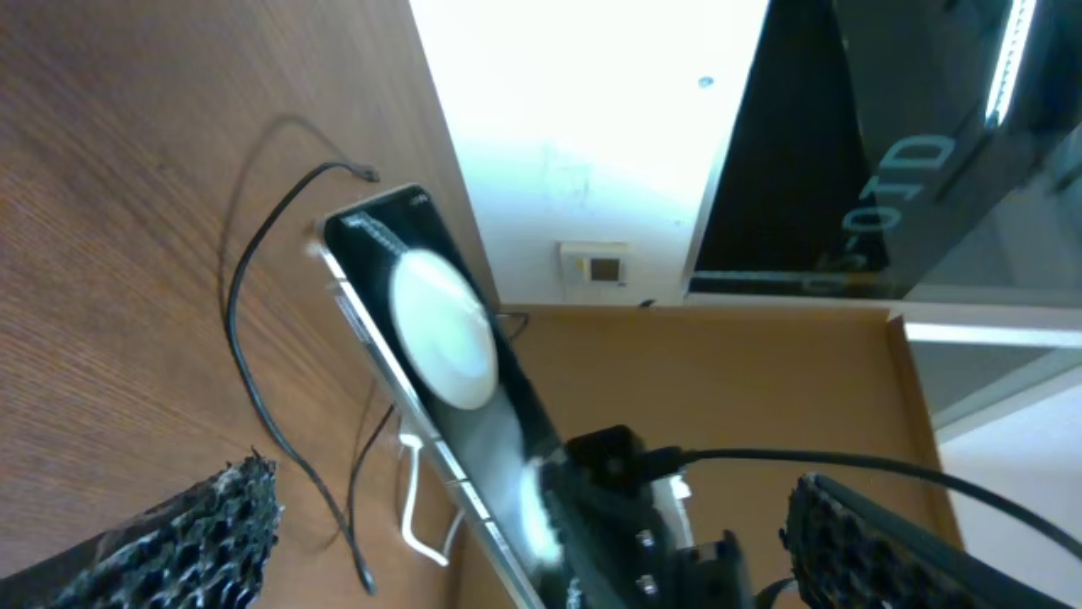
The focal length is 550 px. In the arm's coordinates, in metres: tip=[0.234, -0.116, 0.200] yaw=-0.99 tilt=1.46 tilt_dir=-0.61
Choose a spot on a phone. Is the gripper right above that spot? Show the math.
Phone: pixel (445, 345)
Spot straight below the gripper: left of the image
Error right in the image ≈ 0.079 m
Error up in the image ≈ 0.014 m
Image right, in the arm's axes = (cos(yaw), sin(yaw)) = (cos(-0.99), sin(-0.99)) = (0.549, -0.836)
Image up, in the arm's axes = (-sin(yaw), cos(yaw)) = (0.836, 0.549)
Move = error right × image right + error up × image up = 0.079 × (0.549, -0.836) + 0.014 × (0.836, 0.549) = (0.055, -0.058) m
Target = tip + move = (0.234, -0.116) + (0.055, -0.058) = (0.289, -0.174) m
Distance to move = √(0.055² + (-0.058)²) = 0.080 m
Lined up (within 0.02 m)? 0.080 ≥ 0.02, so no
